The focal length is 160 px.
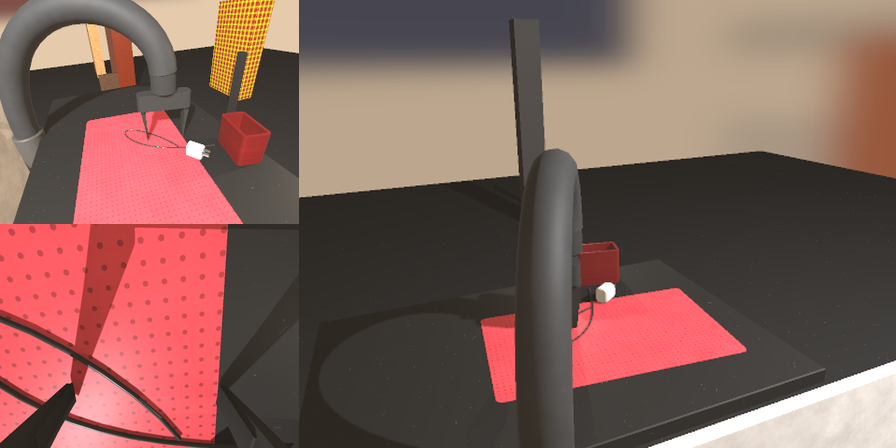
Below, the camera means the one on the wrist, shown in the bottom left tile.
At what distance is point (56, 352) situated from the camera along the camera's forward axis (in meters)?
0.102

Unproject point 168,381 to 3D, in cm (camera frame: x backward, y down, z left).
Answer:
(-11.2, 3.3, -1.4)

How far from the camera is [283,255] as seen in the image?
8.3 centimetres

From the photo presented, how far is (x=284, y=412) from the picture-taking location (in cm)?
12.5

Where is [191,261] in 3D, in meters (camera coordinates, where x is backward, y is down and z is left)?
(-0.083, -0.040, -0.022)

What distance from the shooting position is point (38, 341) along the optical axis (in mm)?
99

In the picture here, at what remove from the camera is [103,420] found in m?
0.125

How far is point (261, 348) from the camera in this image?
10.3 centimetres

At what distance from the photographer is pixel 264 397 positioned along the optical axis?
118mm

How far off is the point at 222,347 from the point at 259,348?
0.025 m

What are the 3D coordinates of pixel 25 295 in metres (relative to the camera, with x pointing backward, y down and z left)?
(-0.089, -0.023, 0.071)

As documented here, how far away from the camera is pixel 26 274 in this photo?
85 millimetres

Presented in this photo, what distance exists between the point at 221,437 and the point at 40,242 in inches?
7.42

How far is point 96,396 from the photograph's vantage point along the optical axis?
116mm

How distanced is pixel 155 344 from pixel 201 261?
0.054 metres
